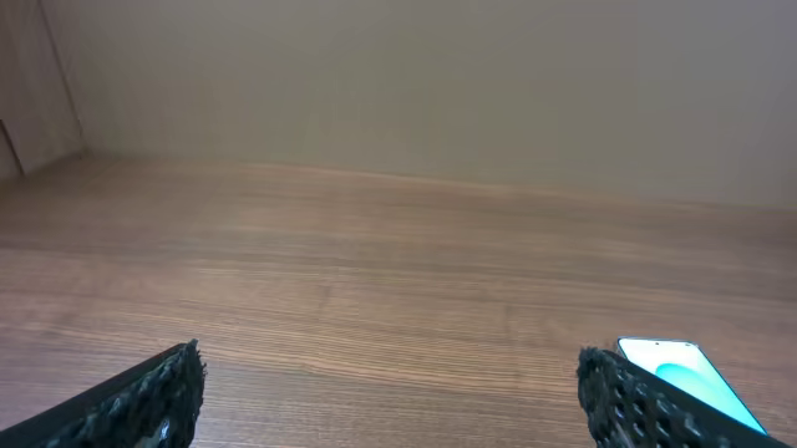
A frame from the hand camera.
### What's the camera depth reading for the phone?
32.4 cm

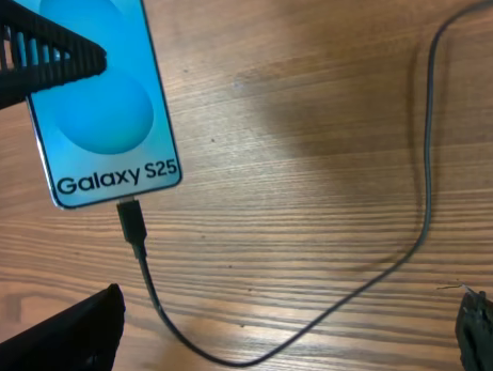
### What's the camera depth reading for the phone?
18.7 cm

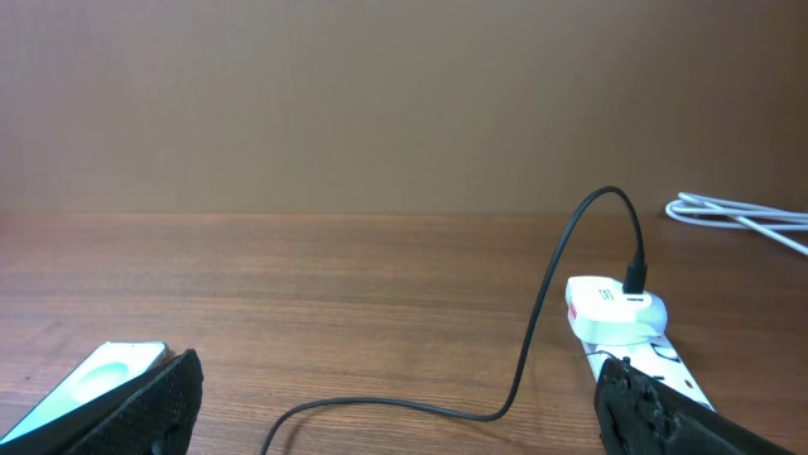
### What's the camera depth reading for the phone at <119, 360>?
35.9 cm

